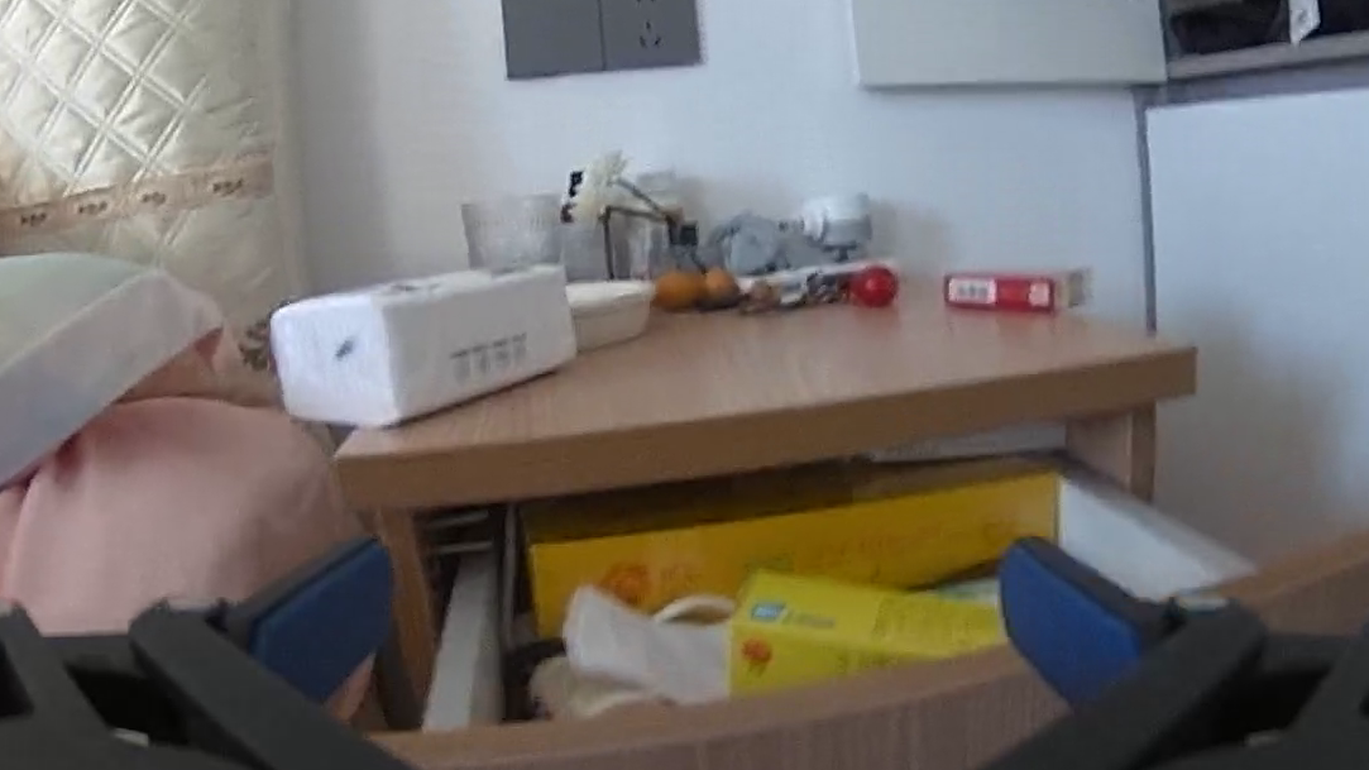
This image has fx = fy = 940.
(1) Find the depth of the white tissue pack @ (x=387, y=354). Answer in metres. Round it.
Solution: 0.39 metres
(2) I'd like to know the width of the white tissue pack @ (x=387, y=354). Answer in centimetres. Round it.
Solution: 6 centimetres
